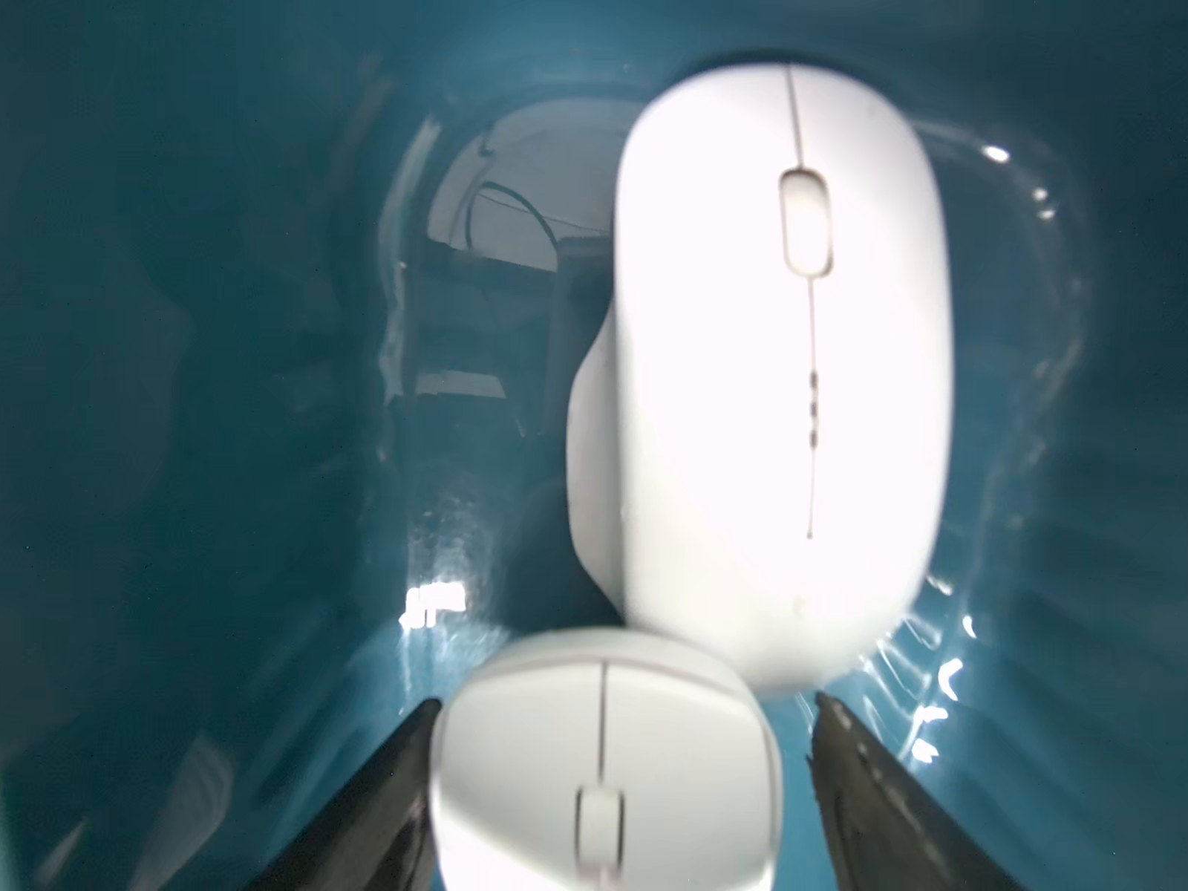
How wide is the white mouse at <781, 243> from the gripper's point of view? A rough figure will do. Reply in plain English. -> 6 cm wide.
